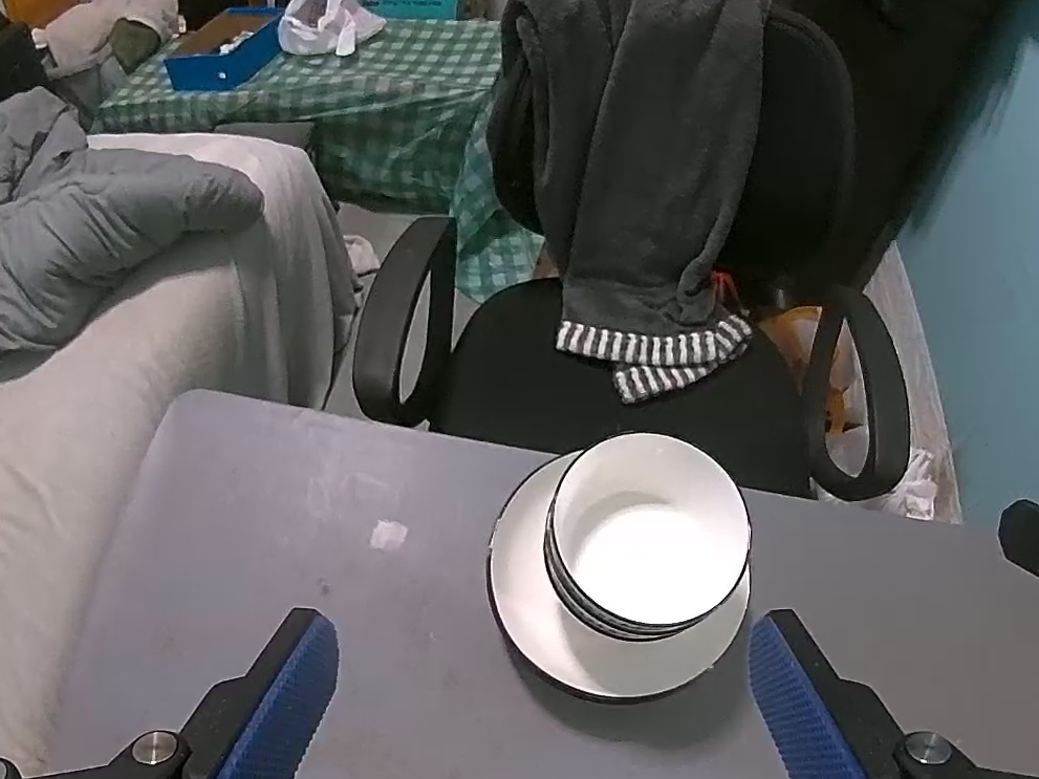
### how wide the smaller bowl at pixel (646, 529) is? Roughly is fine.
~11 cm

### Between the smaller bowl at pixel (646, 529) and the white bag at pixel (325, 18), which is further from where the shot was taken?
the white bag

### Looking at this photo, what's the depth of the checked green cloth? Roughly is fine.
~126 cm

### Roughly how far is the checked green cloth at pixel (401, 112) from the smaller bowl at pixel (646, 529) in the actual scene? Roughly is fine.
~126 cm

